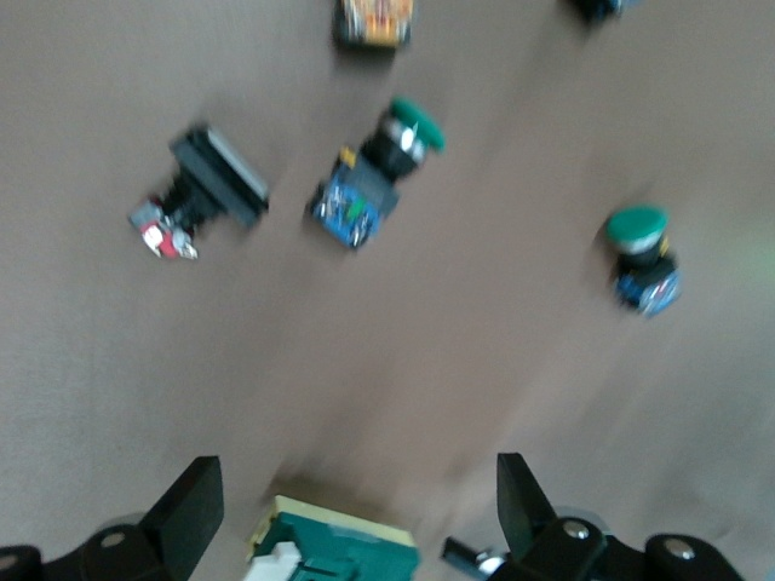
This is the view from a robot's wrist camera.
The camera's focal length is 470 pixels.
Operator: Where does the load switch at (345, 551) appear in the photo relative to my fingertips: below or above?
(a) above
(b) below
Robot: b
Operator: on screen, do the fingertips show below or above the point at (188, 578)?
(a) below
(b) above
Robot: b
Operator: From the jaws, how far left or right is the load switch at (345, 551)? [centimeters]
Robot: 1.8 centimetres to the left
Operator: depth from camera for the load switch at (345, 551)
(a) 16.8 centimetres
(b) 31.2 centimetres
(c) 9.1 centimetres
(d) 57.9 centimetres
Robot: b
